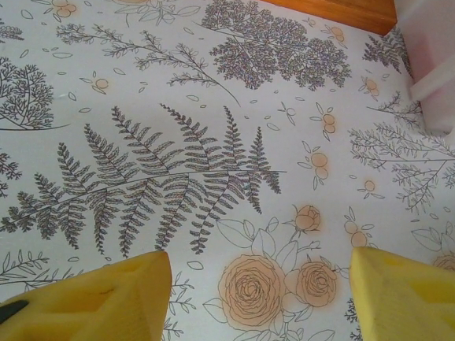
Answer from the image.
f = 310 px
To point right at the white tray at [449, 57], I need to shift 151 mm to the right and 34 mm up.
Along the gripper's pointing direction, the white tray at [449, 57] lies ahead of the fingertips by 180 mm.
